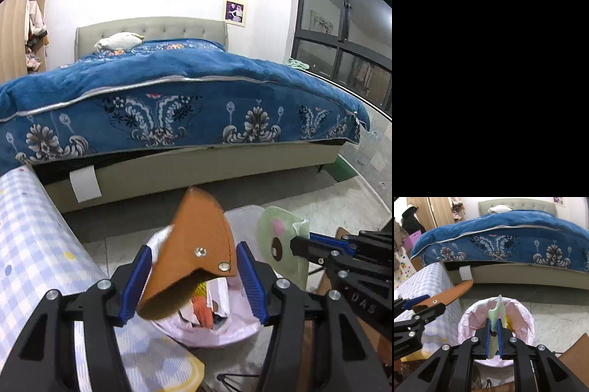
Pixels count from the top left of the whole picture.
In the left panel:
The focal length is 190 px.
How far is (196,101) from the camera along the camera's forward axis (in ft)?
1.346

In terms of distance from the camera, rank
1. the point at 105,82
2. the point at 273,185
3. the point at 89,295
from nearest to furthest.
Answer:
1. the point at 89,295
2. the point at 105,82
3. the point at 273,185

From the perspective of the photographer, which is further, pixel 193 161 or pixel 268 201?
pixel 268 201

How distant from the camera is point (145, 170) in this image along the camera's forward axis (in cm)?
54.4

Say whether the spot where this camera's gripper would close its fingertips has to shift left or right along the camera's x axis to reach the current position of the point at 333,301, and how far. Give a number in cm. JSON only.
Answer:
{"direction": "right", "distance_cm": 6.2}

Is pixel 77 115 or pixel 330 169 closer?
pixel 77 115

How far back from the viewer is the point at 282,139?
1.973 feet

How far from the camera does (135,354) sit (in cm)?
10.7

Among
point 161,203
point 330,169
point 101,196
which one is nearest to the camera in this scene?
point 101,196

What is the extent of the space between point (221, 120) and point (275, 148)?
31.3 cm

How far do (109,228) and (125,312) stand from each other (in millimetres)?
676

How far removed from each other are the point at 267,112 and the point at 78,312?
1.974 feet

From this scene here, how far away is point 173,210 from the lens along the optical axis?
0.752m

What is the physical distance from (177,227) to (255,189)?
0.814 meters

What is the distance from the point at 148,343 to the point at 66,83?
467 mm

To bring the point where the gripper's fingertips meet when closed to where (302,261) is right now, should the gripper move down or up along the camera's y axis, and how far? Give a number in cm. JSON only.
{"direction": "down", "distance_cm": 1.9}

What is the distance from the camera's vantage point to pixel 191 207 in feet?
0.534

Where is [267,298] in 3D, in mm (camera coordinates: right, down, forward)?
(31, 44, 68)

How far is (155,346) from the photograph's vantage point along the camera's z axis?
129 millimetres

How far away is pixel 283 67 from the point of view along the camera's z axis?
445 millimetres

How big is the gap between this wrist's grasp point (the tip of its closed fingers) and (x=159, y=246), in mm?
227

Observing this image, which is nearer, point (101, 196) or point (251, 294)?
point (251, 294)

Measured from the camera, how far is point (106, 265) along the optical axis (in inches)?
21.81

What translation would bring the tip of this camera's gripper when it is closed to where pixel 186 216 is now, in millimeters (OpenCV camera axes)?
(-5, -23, 20)

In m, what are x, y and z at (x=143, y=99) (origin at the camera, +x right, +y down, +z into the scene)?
(-0.117, -0.218, 0.365)

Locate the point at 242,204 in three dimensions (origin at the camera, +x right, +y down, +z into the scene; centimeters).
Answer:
(20.5, 3.8, 80.4)

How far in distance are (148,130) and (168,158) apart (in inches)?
5.35
